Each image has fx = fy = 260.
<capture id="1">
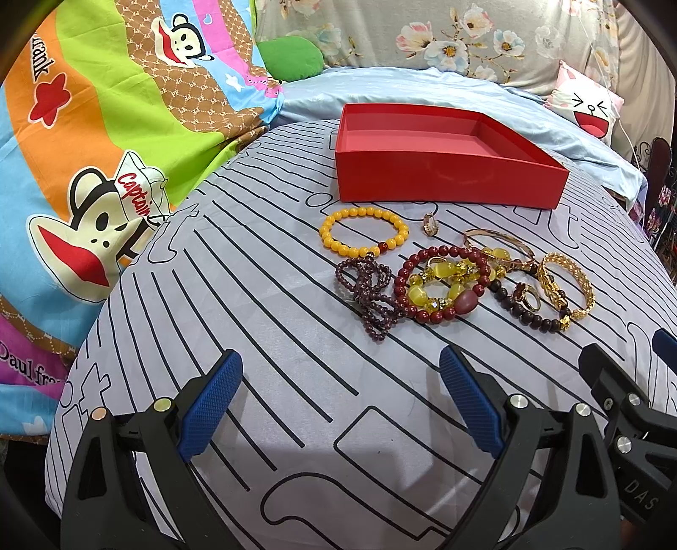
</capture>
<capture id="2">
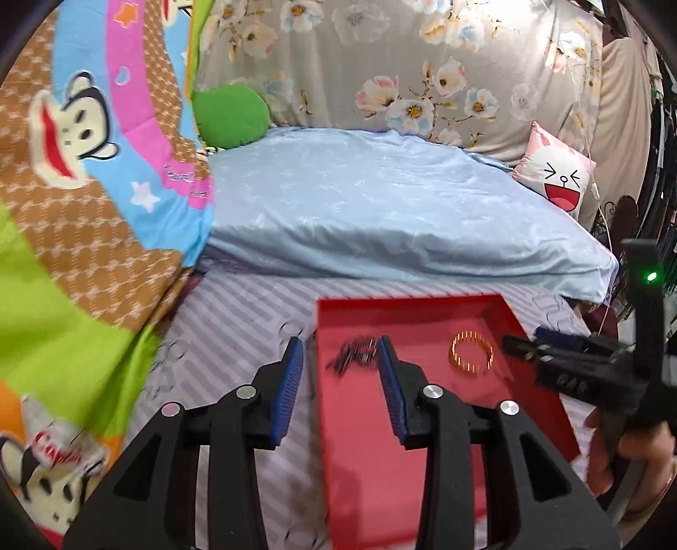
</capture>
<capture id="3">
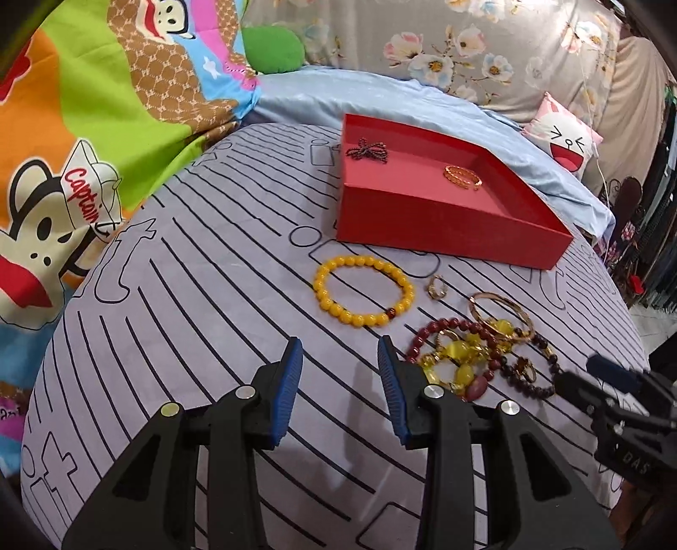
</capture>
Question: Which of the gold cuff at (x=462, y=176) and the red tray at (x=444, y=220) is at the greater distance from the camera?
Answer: the gold cuff

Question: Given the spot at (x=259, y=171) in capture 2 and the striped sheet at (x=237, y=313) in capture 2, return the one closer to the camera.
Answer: the striped sheet at (x=237, y=313) in capture 2

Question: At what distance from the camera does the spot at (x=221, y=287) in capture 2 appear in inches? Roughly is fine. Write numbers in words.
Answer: thirteen inches

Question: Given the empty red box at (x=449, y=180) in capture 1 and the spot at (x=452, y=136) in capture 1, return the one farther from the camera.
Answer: the spot at (x=452, y=136) in capture 1

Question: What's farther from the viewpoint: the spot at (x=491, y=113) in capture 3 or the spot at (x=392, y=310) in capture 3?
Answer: the spot at (x=491, y=113) in capture 3

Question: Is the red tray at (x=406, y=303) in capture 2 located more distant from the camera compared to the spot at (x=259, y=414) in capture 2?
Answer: yes

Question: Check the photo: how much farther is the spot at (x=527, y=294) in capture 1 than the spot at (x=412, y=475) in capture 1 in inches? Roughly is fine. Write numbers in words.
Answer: two inches

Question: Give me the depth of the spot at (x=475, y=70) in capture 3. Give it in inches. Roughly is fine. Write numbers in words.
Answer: thirty-three inches

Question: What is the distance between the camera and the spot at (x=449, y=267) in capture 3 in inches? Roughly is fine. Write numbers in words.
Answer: eight inches

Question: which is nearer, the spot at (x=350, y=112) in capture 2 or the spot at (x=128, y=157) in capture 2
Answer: the spot at (x=128, y=157) in capture 2

